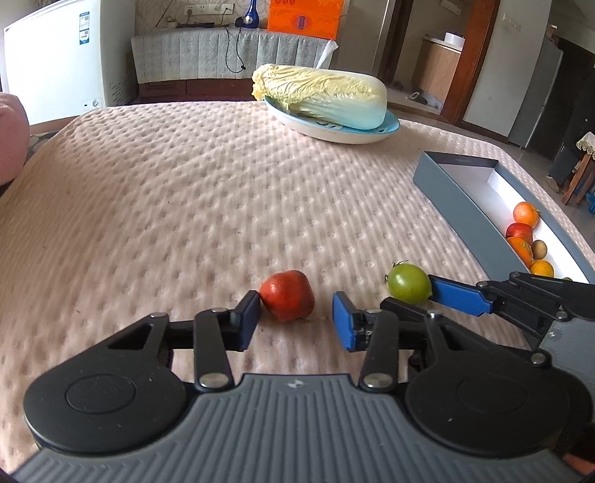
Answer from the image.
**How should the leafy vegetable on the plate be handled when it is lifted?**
Support its full length and grip gently.

**How much distance lies between the Chinese cabbage located at x=323, y=96 and the blue plate located at x=390, y=128, point to point in cm?**
around 10.8 centimetres

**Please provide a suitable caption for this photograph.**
A robotic gripper faces a tabletop of produce in a household room.

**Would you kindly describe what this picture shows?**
The picture shows a black gripper with blue-tipped jaws in front of a small red fruit on a quilted, pale pink cover, with a second gripper near a green fruit, an open box of assorted small fruit on the right, and a cabbage on a plate behind them.

**Which has the larger distance to the camera, the red fruit located at x=286, y=301 or pixel x=246, y=186?**
pixel x=246, y=186

**what depth is the green tomato located at x=409, y=283 at
Answer in cm.**
around 17.3 centimetres

